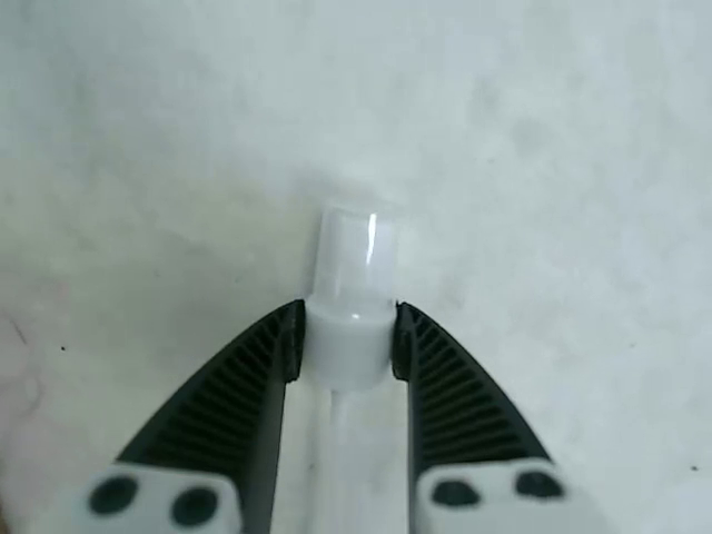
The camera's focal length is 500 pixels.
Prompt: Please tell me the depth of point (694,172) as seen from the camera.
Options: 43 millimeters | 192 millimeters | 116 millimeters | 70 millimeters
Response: 116 millimeters

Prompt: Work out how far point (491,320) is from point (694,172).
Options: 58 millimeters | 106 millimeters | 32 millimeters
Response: 58 millimeters

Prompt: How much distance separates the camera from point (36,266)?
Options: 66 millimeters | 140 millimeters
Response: 140 millimeters

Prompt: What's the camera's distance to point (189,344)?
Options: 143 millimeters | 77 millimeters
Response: 143 millimeters

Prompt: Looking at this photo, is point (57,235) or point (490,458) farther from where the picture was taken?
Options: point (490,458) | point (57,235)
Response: point (57,235)

